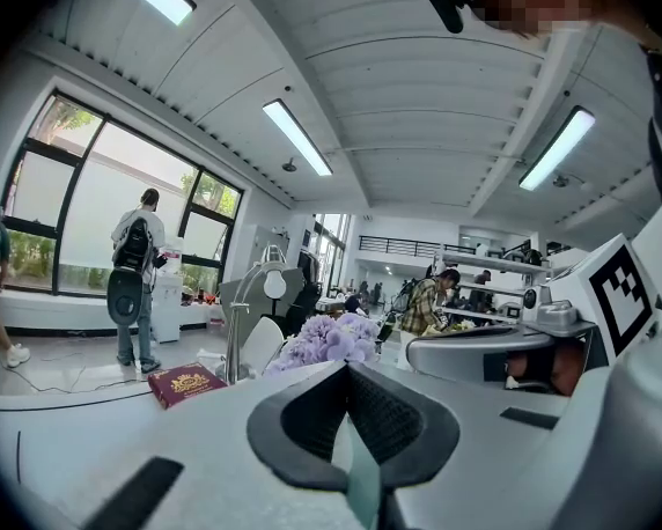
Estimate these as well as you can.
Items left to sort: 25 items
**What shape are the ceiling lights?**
Long, thin rectangles

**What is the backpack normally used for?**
Carrying belongings

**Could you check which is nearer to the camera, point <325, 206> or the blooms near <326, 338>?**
blooms near <326, 338>

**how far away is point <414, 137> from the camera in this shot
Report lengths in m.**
1.63

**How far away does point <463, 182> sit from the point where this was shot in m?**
2.08

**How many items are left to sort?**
25 items

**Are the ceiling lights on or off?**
The ceiling lights are on.

